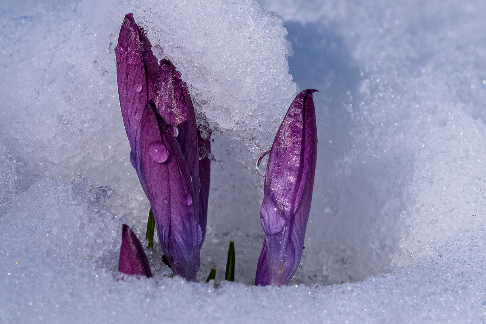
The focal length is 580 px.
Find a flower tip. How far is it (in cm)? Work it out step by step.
Location: (132, 255)
Opposite edges: (123, 224), (139, 275)
Span in pixels = √((139 − 123)² + (275 − 224)²) = 53 px
Physical span ≈ 1.0 cm
Depth = focal length × physical span / span in pixels = 580 × 1.0 / 53 = 10.9 cm
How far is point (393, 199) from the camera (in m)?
0.159
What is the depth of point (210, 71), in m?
0.140
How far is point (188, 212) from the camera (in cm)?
11.8
